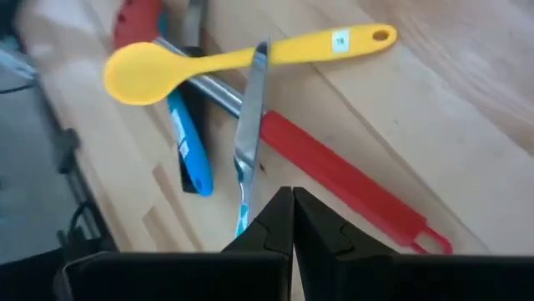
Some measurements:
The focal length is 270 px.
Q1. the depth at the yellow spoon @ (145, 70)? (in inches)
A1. 7.6 in

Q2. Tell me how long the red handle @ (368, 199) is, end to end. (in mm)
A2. 112 mm

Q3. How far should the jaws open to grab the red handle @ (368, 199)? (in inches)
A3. 0.8 in

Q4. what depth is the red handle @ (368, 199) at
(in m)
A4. 0.157 m

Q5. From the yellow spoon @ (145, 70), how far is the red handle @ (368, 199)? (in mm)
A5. 172 mm

